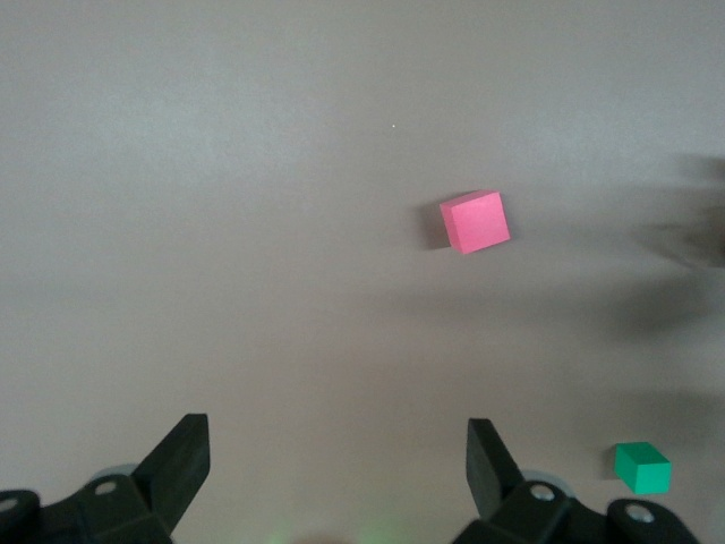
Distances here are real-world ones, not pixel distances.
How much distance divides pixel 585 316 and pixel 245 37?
574 mm

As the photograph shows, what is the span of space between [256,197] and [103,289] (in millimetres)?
242

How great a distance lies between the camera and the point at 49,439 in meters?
0.629

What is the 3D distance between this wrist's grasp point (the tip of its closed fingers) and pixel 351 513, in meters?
0.598

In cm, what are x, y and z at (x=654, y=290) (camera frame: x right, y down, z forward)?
(40.4, 1.9, 61.1)

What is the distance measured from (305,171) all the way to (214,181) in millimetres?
115

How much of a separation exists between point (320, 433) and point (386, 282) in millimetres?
246

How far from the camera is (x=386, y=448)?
653 millimetres

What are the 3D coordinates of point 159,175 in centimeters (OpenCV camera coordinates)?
(-26.0, -12.8, 55.0)

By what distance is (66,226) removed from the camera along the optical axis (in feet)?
1.838

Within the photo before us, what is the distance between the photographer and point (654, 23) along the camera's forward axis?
1.741ft

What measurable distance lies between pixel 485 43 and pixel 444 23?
5.5 cm

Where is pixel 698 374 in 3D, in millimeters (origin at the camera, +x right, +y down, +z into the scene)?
(492, 145, 644)

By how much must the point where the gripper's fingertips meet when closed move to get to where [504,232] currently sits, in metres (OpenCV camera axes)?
(0.175, -0.115, 0.358)

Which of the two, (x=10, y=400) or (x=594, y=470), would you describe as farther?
(x=594, y=470)

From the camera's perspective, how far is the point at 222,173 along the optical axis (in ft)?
1.811

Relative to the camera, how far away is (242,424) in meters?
0.635

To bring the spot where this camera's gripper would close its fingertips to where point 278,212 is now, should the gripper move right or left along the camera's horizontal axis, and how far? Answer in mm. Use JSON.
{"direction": "left", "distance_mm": 103}

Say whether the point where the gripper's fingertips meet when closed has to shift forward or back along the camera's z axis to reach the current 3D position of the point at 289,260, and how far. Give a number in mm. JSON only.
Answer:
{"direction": "forward", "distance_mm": 417}

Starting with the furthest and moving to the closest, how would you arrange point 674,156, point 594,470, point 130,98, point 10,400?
point 594,470, point 10,400, point 674,156, point 130,98

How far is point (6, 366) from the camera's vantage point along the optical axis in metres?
0.601

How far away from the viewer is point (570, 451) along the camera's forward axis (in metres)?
0.666

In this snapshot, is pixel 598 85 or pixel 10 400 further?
pixel 10 400

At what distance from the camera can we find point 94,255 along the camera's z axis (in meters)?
0.570

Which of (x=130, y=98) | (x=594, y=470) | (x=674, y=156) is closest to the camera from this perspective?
(x=130, y=98)

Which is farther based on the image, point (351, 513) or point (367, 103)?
point (351, 513)

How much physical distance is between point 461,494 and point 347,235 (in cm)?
44.1
